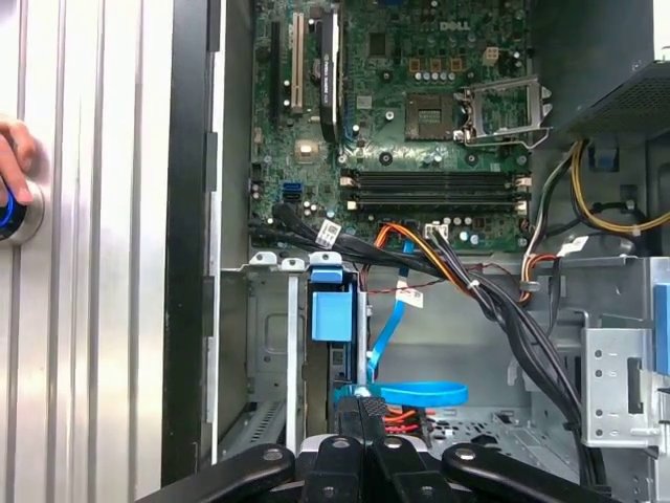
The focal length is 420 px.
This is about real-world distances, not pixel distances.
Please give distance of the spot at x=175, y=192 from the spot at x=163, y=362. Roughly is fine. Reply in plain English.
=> Just about 0.09 metres.
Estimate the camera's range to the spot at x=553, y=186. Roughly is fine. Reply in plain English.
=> Around 0.35 metres.
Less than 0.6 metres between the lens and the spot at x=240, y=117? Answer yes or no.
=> yes
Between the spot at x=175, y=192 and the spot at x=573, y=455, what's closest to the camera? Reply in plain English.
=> The spot at x=175, y=192 is nearer.
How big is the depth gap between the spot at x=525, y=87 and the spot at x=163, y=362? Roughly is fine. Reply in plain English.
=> Looks like 0.15 metres.
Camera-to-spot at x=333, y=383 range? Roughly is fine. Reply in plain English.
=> Roughly 0.23 metres from the viewpoint.
